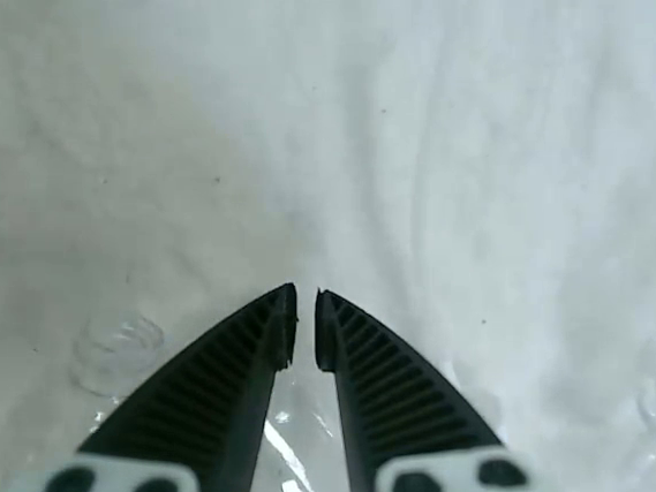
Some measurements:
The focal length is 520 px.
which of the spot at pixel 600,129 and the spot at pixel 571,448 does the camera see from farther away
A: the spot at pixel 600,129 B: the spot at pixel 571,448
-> B
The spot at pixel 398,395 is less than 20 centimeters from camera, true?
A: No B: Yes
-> B
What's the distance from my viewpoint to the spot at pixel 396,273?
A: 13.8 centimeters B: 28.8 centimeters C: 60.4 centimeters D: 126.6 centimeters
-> A
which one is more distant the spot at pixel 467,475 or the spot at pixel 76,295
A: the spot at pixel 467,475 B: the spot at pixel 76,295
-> B
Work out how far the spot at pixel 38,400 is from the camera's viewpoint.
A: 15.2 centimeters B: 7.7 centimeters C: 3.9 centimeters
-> A
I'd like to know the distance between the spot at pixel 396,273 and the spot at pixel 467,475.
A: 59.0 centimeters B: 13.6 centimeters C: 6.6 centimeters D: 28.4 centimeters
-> C
